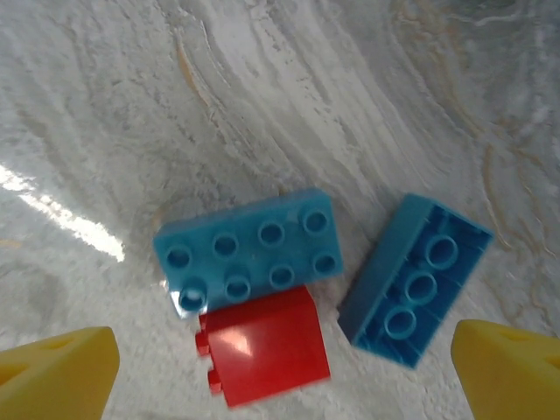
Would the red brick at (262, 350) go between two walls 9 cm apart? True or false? true
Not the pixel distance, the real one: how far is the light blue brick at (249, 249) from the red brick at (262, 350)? approx. 3.5 cm
